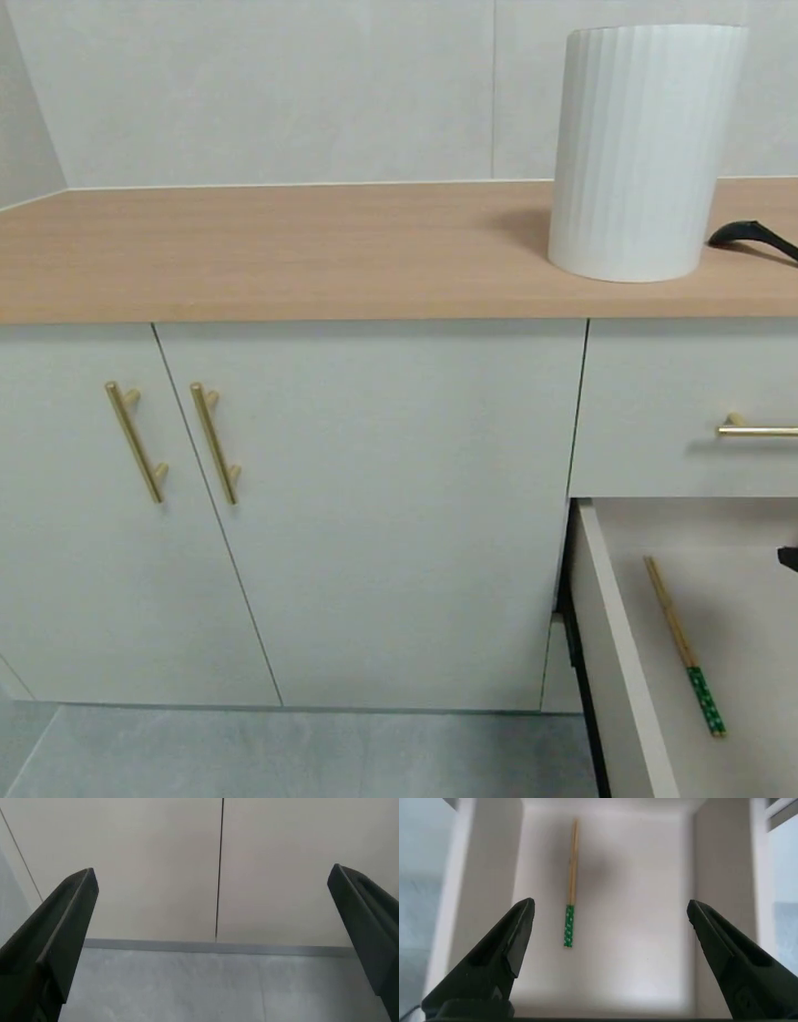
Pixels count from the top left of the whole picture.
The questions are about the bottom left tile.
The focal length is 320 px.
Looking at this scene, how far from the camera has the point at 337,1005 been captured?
0.785m

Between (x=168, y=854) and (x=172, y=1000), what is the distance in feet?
1.301

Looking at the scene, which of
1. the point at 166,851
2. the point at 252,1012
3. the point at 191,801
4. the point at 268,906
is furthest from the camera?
the point at 252,1012

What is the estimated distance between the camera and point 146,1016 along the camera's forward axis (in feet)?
2.523

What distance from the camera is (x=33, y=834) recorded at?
568 mm

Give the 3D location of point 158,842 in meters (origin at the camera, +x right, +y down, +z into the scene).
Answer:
(-0.077, -0.125, 0.569)

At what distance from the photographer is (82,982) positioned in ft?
2.713

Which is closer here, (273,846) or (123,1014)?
(273,846)

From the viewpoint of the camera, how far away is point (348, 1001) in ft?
2.600

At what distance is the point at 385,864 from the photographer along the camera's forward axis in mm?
580

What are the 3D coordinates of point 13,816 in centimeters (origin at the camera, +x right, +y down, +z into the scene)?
(-33.7, -16.9, 54.0)

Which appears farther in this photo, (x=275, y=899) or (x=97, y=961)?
(x=97, y=961)

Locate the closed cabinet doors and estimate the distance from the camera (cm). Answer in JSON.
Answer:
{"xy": [215, 820], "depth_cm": 53.2}

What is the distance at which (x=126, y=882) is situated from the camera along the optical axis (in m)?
0.642

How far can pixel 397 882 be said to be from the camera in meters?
0.607

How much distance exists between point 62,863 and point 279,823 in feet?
1.398

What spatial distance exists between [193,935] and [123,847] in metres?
0.288

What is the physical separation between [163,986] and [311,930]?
39.6cm
